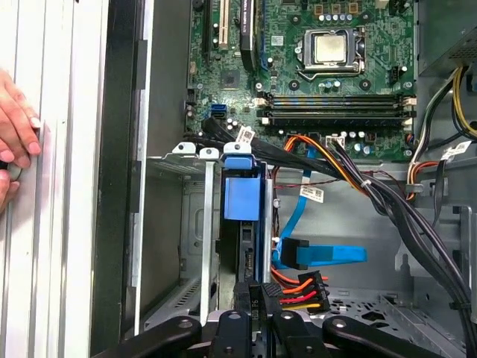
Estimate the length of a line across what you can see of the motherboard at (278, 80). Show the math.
Real size ≈ 24.5 cm
Endpoints: (188, 80), (414, 80)
Size in the image = 414 − 188 = 226 px
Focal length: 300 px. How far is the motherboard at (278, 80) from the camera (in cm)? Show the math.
Distance from the camera = focal length × real size ÷ size in the image = 300 × 24.5 ÷ 226 = 32.5 cm
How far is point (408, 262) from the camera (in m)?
0.262
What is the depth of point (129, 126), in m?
0.177
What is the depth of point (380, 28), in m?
0.317
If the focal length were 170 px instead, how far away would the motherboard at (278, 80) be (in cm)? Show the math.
Distance from the camera = focal length × real size ÷ size in the image = 170 × 24.5 ÷ 226 = 18.4 cm
